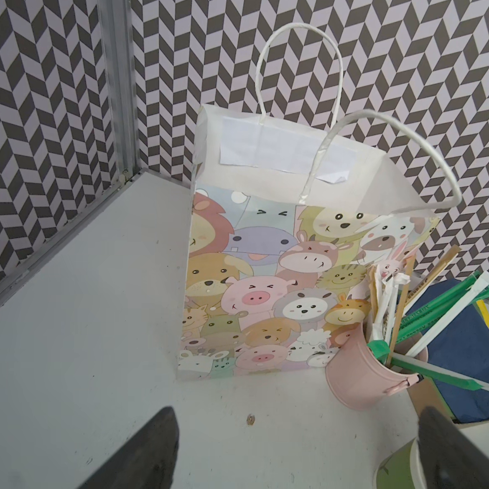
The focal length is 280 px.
Centering the tool tip on the cartoon-animal paper bag at pixel (291, 232) calls for a sideways translation of 4mm to the right.
The forward offset of the pink bucket at pixel (363, 381) from the gripper's fingertips along the tool axis is 182mm.
To center on the pink bucket at pixel (363, 381), the arm must translate right.
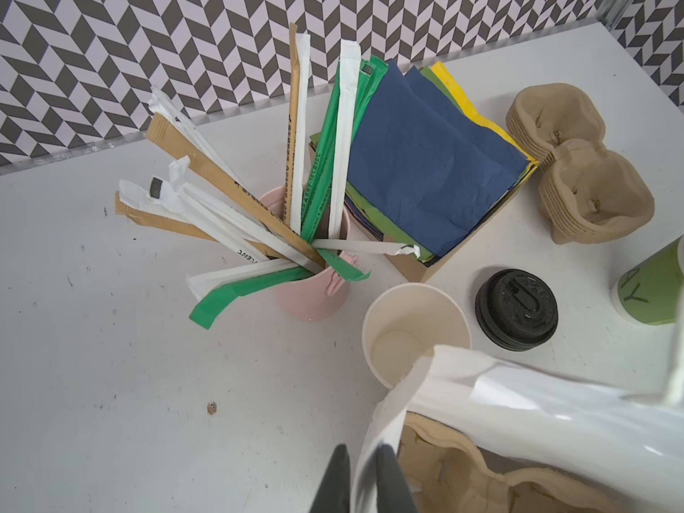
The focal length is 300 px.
Centering the tool tip on the black lid at pixel (515, 302) calls for a sideways translation of 186mm to the right.
The forward offset of the pink cup at pixel (310, 298) from the gripper's fingertips along the tool axis is 202mm.
To center on the pink cup at pixel (310, 298), the arm must translate left.
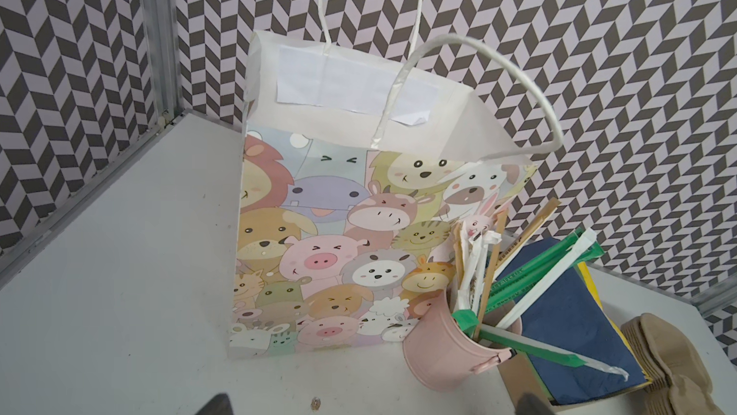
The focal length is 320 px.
Centering the tool tip on the pink bucket at pixel (444, 356) calls for a sideways translation of 88mm to the right.
The forward offset of the cartoon-animal paper bag at pixel (359, 187) from the gripper's fingertips along the tool axis is 132mm.
